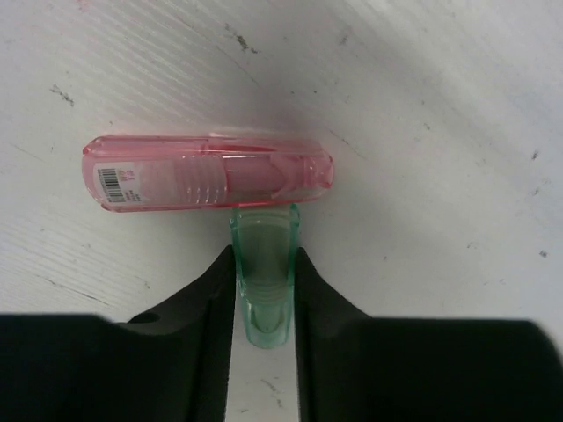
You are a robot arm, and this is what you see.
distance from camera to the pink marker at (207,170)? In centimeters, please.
11.5 cm
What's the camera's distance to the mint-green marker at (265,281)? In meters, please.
0.137 m
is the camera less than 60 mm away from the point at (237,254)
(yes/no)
no
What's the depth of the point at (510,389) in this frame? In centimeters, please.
2.9 cm
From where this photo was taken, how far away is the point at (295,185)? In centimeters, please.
11.8 cm
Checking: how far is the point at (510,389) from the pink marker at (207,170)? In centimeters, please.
10.1 cm
